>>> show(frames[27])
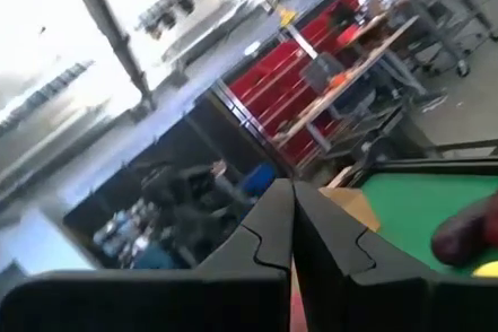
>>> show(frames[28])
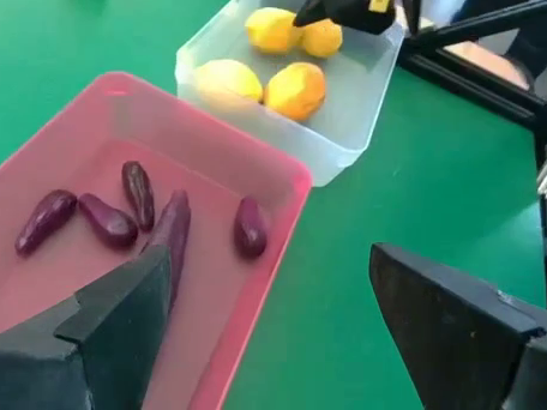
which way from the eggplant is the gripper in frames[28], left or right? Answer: Right.
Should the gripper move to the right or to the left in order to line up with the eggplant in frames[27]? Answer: Right.
